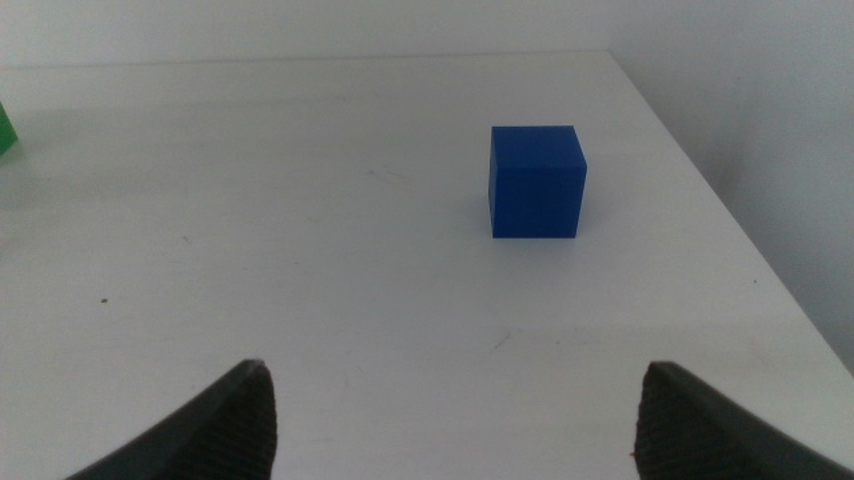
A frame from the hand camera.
the blue cube left-right offset relative to the gripper (centimetres): 5.5 to the right
forward reach from fingertips to the blue cube (centimetres): 23.5
